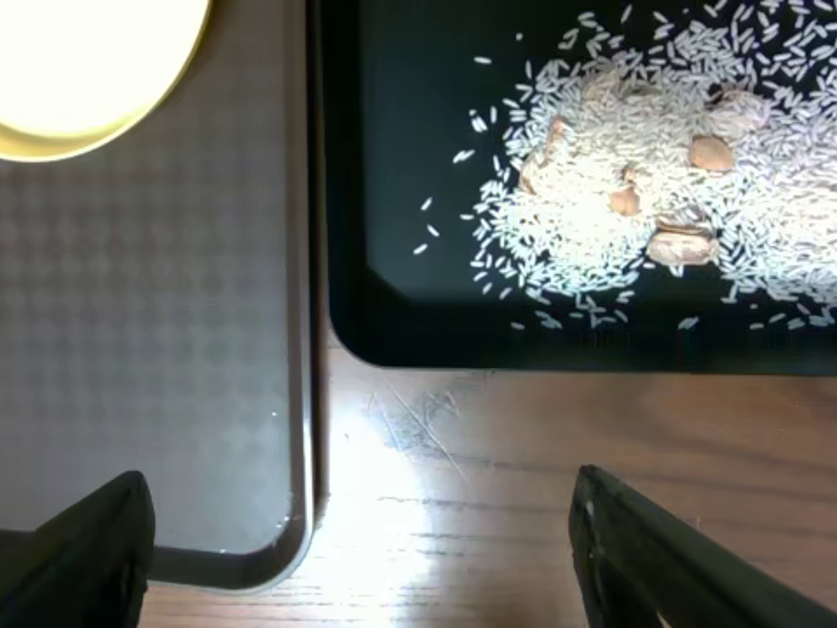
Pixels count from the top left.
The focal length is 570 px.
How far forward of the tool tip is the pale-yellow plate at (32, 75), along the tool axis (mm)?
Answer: around 229 millimeters
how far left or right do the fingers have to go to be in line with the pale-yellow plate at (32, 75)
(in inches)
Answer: left by 6.3 inches
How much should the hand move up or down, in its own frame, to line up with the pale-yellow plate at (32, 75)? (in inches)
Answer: up by 2.4 inches
